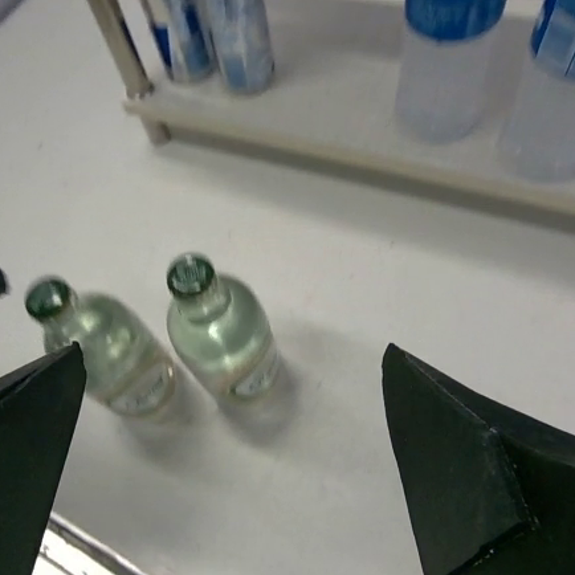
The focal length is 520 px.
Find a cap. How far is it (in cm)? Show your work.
Location: (190, 272)
Edge pixels: (167, 282), (212, 267)
Apparent size = √((212 - 167)² + (282 - 267)²) = 47 px
Physical size ≈ 2.6 cm
Distance from the camera = focal length × physical size / apparent size = 520 × 2.6 / 47 = 28.8 cm
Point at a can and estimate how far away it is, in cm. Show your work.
Location: (236, 13)
Edge pixels: (214, 39), (268, 29)
Apparent size = √((268 - 214)² + (39 - 29)²) = 55 px
Physical size ≈ 4.8 cm
Distance from the camera = focal length × physical size / apparent size = 520 × 4.8 / 55 = 45.4 cm
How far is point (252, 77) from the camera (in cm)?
47.2
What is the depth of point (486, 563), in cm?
8.3
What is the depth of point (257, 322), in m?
0.33
